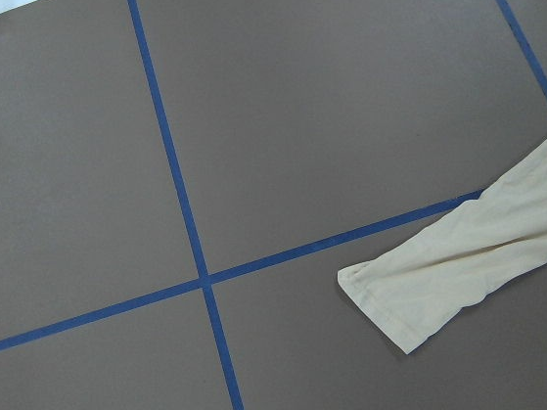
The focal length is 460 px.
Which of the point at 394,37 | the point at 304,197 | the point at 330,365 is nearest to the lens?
the point at 330,365

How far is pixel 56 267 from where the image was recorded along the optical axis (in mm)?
477

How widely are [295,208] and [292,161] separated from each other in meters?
0.051

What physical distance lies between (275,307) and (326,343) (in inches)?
2.34

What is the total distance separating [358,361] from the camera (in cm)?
43.5

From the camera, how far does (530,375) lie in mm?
421

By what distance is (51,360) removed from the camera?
45.6 cm

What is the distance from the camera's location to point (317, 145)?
48.6 cm

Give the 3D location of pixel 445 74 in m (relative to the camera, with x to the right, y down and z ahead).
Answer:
(0.185, -0.140, 0.493)

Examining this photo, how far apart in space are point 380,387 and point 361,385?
0.017 metres

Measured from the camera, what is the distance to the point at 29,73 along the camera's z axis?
1.750 feet

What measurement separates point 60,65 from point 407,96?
15.84 inches

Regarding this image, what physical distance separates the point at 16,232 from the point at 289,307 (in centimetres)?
30.8

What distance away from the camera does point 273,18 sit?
52.5 centimetres

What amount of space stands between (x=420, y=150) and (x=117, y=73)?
35.0cm

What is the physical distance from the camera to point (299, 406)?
1.411 feet

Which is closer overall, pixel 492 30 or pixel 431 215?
pixel 431 215

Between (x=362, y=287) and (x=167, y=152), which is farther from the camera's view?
(x=167, y=152)

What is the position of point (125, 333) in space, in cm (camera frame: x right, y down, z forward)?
(-14.9, 12.9, 45.6)

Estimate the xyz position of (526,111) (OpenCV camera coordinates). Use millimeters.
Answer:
(262, -97, 477)

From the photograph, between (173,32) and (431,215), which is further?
(173,32)

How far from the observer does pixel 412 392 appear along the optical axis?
426mm

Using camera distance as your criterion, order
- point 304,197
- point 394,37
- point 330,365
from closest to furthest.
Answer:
1. point 330,365
2. point 304,197
3. point 394,37
